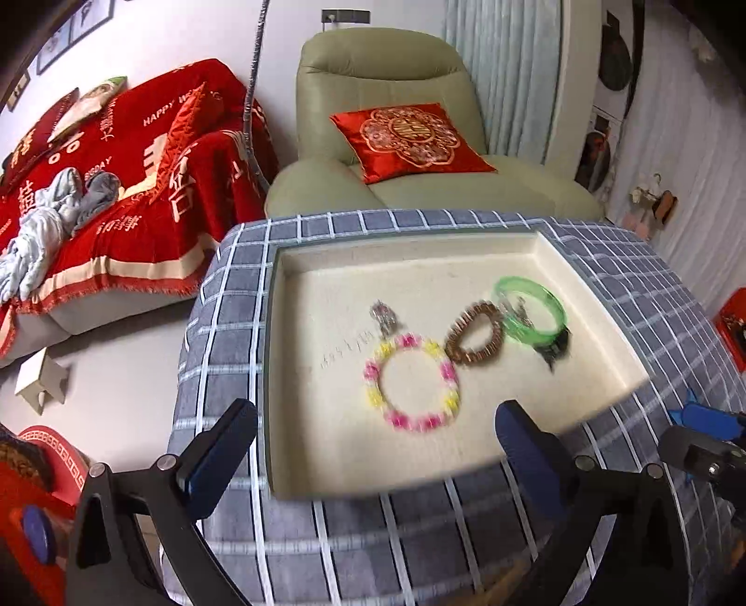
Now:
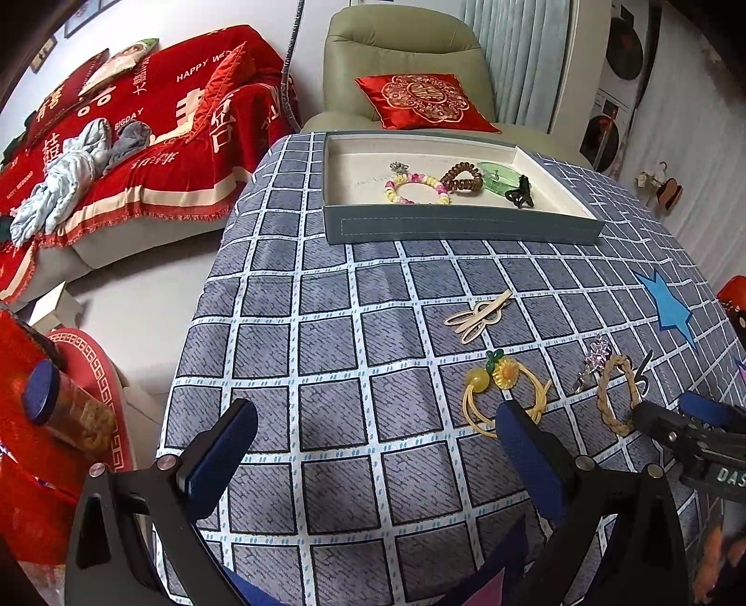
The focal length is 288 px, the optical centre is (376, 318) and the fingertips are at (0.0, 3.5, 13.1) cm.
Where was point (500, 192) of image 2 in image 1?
[527, 342]
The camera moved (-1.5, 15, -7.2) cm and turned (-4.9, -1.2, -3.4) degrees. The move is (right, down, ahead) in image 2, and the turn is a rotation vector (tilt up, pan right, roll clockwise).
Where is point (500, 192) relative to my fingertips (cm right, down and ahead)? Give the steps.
Match in image 1: (527, 342)
Lens distortion: too large to triangulate
Depth ≈ 27.8 cm
Right of the camera ≈ 13.9 cm
Down from the camera ≈ -14.1 cm
From the fingertips = (right, down, depth) - fingertips = (13.9, -14.1, 27.8) - (0.0, 3.5, 13.1) = (13.9, -17.6, 14.7) cm
Between the fingers? no
